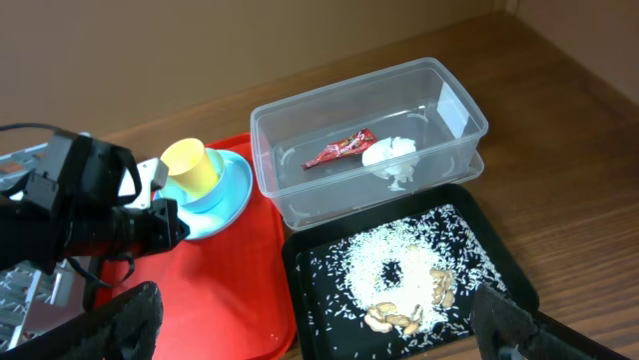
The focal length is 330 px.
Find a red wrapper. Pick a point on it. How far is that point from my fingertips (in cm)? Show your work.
Where the fingertips would meet: pixel (315, 298), depth ≈ 9.5 cm
Red wrapper: pixel (353, 145), depth ≈ 55.2 cm
Forward = object depth − fingertip depth = 55.2 − 9.5 = 45.7 cm
Right of the fingertips ≈ 6.4 cm
Down from the fingertips ≈ -9.2 cm
Straight-line distance = √(forward² + right² + down²) = √(45.7² + 6.4² + (-9.2)²) = 47.1 cm
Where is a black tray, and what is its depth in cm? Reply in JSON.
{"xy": [449, 194], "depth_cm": 46.4}
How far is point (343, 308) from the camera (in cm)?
41.6
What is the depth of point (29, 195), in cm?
29.8
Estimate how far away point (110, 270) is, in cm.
51.7
